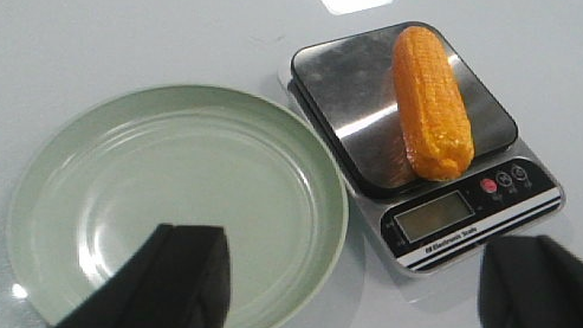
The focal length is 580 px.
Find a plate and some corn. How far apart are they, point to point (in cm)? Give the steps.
Plate: pixel (189, 154), depth ≈ 40.2 cm
Corn: pixel (436, 129), depth ≈ 36.7 cm
Difference across the image ≈ 16.8 cm
Depth difference = 40.2 - 36.7 = 3.5 cm
Straight-line distance = sqrt(difference across the image^2 + depth difference^2) = sqrt(16.8^2 + 3.5^2) = 17.2 cm
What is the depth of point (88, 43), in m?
0.46
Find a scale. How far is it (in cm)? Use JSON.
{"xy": [428, 225], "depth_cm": 38.3}
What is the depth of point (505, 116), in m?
0.44
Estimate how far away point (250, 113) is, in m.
0.42
